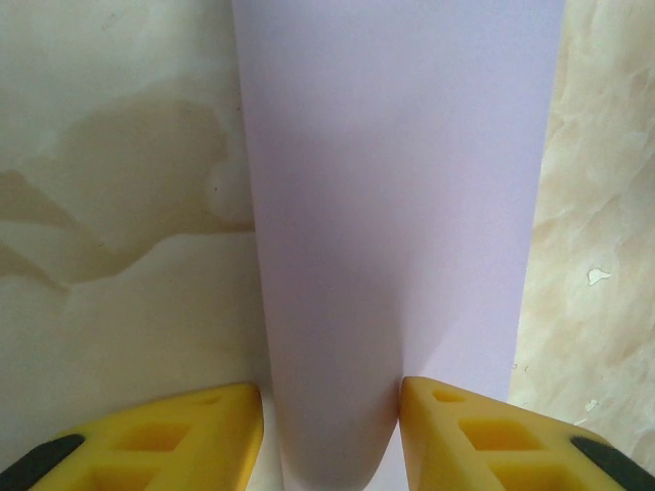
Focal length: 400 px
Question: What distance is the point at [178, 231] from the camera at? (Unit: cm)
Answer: 7.2

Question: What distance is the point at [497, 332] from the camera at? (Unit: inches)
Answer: 5.0

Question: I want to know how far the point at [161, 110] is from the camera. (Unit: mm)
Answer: 65

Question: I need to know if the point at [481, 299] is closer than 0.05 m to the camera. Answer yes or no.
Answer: no

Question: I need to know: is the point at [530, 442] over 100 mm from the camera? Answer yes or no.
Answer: no

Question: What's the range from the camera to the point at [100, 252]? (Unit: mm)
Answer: 67

